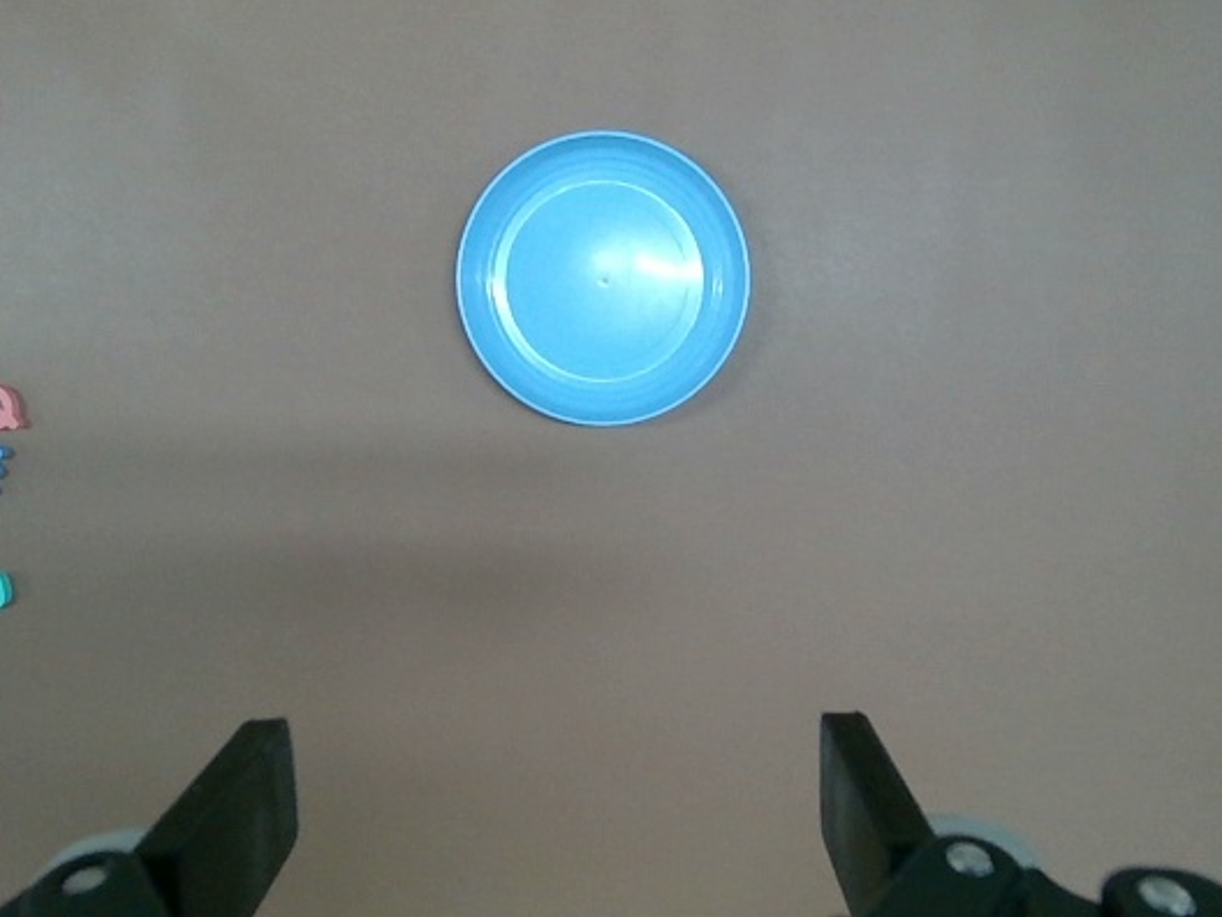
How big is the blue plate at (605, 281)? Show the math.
Actual size ≈ 19.7 cm
Edge pixels: (602, 133), (602, 424)
Size in the image = 424 - 133 = 291 px
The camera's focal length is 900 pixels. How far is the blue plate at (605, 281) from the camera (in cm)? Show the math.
Depth = focal length × actual size / size in the image = 900 × 19.7 / 291 = 60.9 cm
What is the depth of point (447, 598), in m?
0.645
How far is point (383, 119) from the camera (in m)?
0.620
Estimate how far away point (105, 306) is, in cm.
63.1
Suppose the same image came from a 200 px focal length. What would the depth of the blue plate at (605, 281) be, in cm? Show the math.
Depth = focal length × actual size / size in the image = 200 × 19.7 / 291 = 13.5 cm
